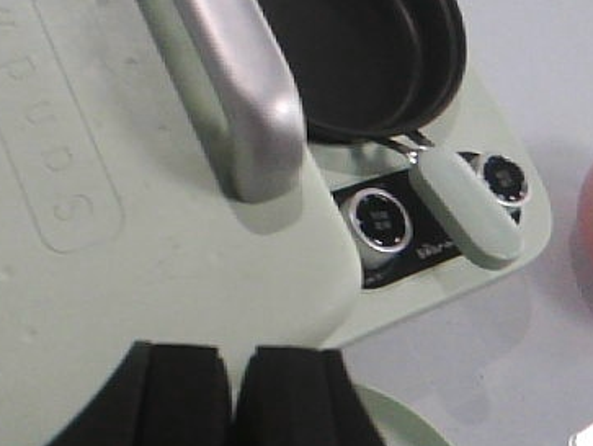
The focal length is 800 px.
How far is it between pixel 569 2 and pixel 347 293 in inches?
18.27

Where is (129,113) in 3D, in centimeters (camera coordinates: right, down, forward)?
(-5.8, -3.8, 27.4)

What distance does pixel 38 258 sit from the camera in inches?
9.81

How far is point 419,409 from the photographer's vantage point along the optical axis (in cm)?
42.4

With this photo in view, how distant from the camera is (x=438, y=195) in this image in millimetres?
363

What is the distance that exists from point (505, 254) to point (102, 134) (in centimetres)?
18.3

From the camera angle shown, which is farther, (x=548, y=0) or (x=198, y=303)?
(x=548, y=0)

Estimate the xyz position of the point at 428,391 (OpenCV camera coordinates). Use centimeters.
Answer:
(7.0, 8.9, 43.1)

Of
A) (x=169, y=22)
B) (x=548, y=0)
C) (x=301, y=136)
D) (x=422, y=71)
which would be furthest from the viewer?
(x=548, y=0)

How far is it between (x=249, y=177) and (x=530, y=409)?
0.270 meters

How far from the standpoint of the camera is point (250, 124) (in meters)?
0.249

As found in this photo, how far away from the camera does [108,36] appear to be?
0.282m

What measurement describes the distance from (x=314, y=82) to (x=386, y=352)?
0.480 feet

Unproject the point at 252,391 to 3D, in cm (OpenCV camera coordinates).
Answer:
(-0.6, 2.1, 10.2)

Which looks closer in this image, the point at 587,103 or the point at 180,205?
the point at 180,205

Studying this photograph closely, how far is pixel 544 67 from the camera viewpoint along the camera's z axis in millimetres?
601

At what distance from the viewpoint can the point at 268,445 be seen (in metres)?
0.089

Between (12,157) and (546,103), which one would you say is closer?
(12,157)

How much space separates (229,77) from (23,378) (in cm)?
11.1

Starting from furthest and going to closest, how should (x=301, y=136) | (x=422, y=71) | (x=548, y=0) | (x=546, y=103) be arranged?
(x=548, y=0) > (x=546, y=103) > (x=422, y=71) > (x=301, y=136)

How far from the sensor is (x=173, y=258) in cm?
26.2

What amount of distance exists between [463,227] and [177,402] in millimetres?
273

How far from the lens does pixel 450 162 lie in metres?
0.375
